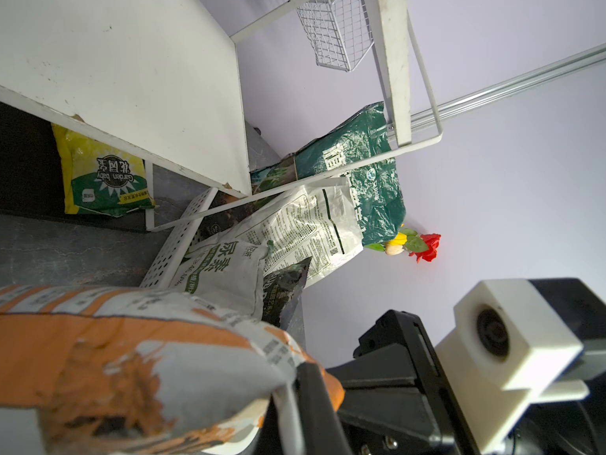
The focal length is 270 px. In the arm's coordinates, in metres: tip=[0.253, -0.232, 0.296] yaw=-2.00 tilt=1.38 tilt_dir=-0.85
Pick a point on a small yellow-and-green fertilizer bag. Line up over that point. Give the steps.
Small yellow-and-green fertilizer bag: at (102, 174)
Where the gripper would land: (102, 395)
Gap right in the picture ≈ -0.003 m
Gap up in the picture ≈ 0.206 m
Picture right, in the arm's axes = (cos(yaw), sin(yaw)) = (cos(-2.00), sin(-2.00)) = (-0.416, -0.909)
Picture up, in the arm's axes = (-sin(yaw), cos(yaw)) = (0.909, -0.416)
Move = gap right * picture right + gap up * picture up = -0.003 * (-0.416, -0.909) + 0.206 * (0.909, -0.416) = (0.189, -0.083) m
Target = tip + move = (0.253, -0.232) + (0.189, -0.083) = (0.442, -0.315) m
Length of the move = sqrt(0.189^2 + (-0.083)^2) = 0.206 m
Lined up before the move (within 0.02 m)? 0.206 >= 0.02, so no
